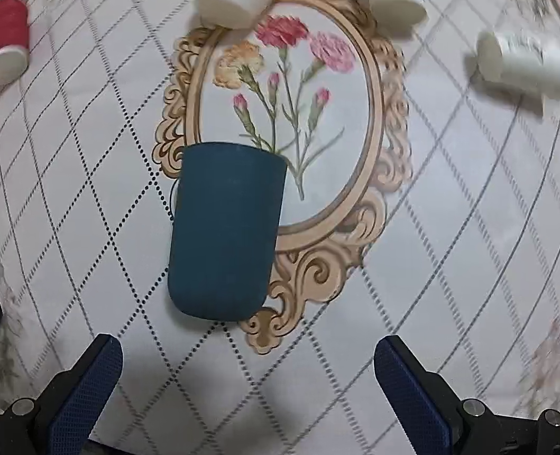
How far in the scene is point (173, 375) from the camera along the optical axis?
0.234 metres

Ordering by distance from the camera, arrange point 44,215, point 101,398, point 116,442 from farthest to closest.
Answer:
point 44,215 > point 116,442 > point 101,398

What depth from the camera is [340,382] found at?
23.0 cm

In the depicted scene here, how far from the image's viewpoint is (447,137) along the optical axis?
0.248 meters

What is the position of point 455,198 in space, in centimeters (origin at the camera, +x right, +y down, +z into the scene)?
(14.6, -2.6, 24.2)

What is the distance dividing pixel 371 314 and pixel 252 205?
4.90 inches

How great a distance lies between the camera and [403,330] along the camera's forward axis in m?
0.232

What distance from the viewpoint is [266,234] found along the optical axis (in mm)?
196

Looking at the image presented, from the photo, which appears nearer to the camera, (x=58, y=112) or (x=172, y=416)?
(x=172, y=416)

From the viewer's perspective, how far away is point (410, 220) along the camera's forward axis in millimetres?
242

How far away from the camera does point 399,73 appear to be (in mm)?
255

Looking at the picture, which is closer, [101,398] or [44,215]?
[101,398]

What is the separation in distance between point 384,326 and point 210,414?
0.156m

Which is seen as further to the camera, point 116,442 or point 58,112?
point 58,112

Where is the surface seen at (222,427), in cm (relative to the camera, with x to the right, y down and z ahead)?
(-4.4, 16.3, 22.7)

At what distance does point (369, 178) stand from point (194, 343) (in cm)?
18.7

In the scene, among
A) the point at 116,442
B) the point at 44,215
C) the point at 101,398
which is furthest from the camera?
the point at 44,215

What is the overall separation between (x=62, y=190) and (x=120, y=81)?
119mm

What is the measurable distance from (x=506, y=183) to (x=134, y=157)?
12.99 inches

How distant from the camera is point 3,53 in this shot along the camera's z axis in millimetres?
229

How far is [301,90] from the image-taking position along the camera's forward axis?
0.256m

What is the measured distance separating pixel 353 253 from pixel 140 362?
0.194m

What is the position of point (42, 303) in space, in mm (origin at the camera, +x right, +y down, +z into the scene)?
(-225, 70, 246)
